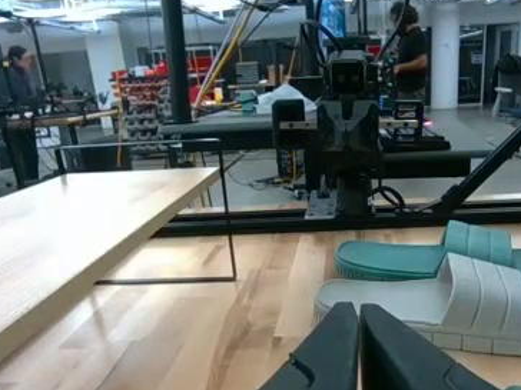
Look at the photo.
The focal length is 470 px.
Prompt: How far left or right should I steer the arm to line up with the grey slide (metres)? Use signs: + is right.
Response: 0.135

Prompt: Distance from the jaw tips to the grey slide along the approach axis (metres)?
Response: 0.281

